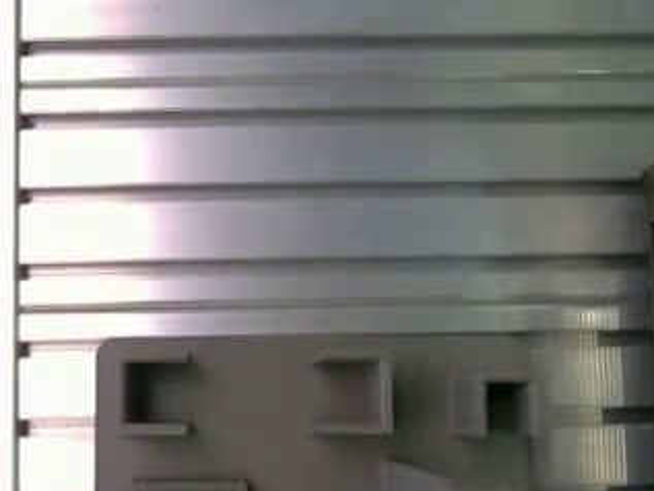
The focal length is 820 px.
how far the surface at (69, 316) from the surface at (199, 38)
Roughly 6.4 in.
What's the spatial distance between the surface at (615, 345) and the surface at (207, 93)?
It's about 9.8 in.
What's the camera depth reading for the surface at (615, 345)?
17.3 in or so.
Tell me the distance from the camera to the surface at (207, 93).
Maybe 17.2 in.
The surface at (452, 48) to the surface at (89, 219), how far?
About 8.4 in apart.
Need depth of the surface at (199, 38) from the camera.
Roughly 17.4 in.
Let me know the depth of the surface at (452, 48).
The camera is 18.0 in from the surface at (452, 48).
For this image, is the surface at (316, 50) less than 8.8 in away from the camera? (yes/no)
No
